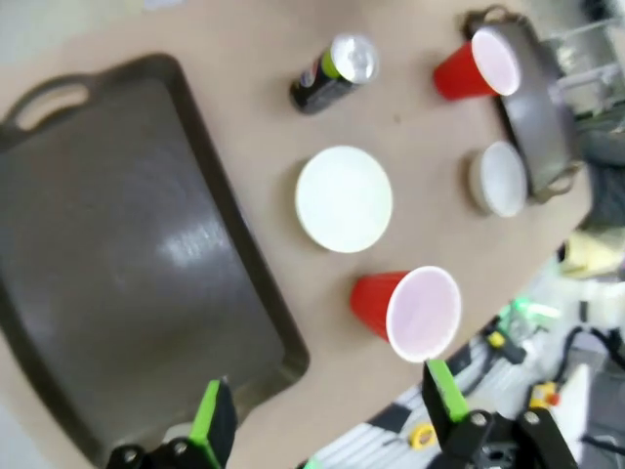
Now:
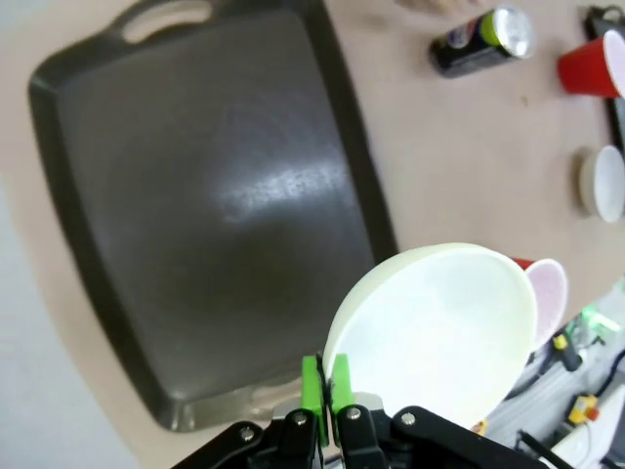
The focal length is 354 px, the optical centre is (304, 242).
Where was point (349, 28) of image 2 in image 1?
[209, 88]
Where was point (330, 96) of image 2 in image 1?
[196, 154]
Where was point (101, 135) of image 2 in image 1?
[6, 217]
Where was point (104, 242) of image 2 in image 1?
[22, 310]
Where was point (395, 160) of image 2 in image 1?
[267, 201]
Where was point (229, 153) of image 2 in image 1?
[113, 220]
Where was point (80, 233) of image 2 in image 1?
[2, 304]
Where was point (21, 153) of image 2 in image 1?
out of view
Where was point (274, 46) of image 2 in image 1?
[141, 117]
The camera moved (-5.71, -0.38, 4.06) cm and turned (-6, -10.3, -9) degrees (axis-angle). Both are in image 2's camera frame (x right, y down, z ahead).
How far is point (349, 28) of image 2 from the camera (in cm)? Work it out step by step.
Same point in image 1: (209, 88)
Lens distortion: too large to triangulate
Depth ≈ 32.0 cm
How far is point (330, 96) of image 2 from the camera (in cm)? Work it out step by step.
Same point in image 1: (196, 154)
Lens distortion: too large to triangulate
Depth ≈ 32.0 cm
